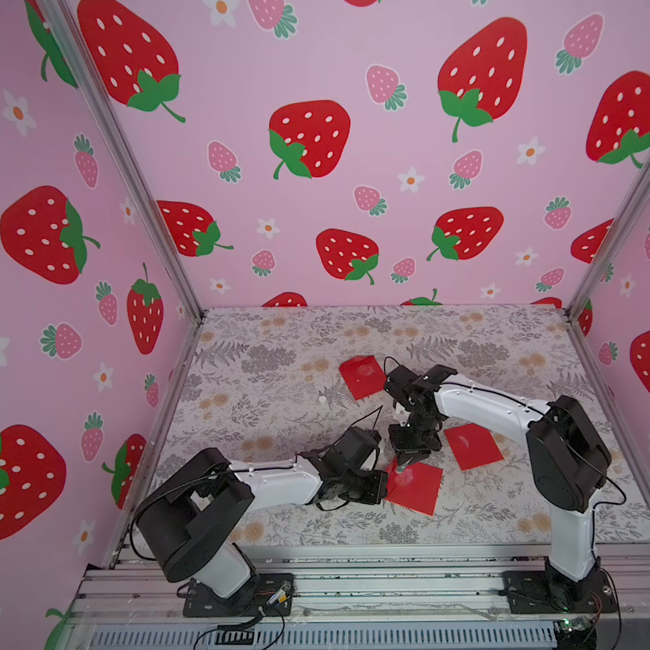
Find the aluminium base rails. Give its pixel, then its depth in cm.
(444, 593), 77.0 cm
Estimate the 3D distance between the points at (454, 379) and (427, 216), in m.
0.539
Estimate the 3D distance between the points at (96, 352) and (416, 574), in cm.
76.5
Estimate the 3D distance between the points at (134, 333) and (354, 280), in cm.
60.1
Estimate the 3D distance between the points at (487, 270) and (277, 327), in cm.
65.0
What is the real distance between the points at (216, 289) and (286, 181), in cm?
42.4
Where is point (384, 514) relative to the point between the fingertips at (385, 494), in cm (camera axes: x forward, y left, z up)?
-2.2, 0.5, -3.6
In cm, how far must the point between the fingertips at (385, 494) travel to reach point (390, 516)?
4.6
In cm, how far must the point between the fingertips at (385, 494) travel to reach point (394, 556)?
12.3
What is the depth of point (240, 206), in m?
1.002
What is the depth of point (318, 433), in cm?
97.8
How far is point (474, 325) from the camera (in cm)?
120.9
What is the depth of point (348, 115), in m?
0.851
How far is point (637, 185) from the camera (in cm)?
94.6
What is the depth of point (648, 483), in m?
0.946
